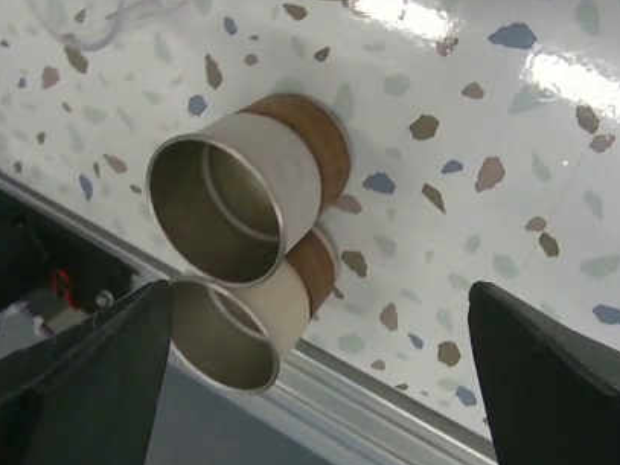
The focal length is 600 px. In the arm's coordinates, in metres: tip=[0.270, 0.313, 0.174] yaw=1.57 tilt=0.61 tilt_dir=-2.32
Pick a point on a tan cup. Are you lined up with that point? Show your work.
Tan cup: at (239, 188)
Spot straight below the gripper: (483, 115)
Error right in the image ≈ -0.124 m
Error up in the image ≈ -0.051 m
Image right, in the arm's axes = (cos(yaw), sin(yaw)) = (cos(1.57), sin(1.57)) = (0.001, 1.000)
Image up, in the arm's axes = (-sin(yaw), cos(yaw)) = (-1.000, 0.001)
Move = error right × image right + error up × image up = -0.124 × (0.001, 1.000) + (-0.051) × (-1.000, 0.001) = (0.051, -0.124) m
New position = tip + move = (0.270, 0.313) + (0.051, -0.124) = (0.321, 0.189) m
Length of the move = √(0.051² + (-0.124)²) = 0.134 m
Lined up (within 0.02 m)? 0.134 ≥ 0.02, so no
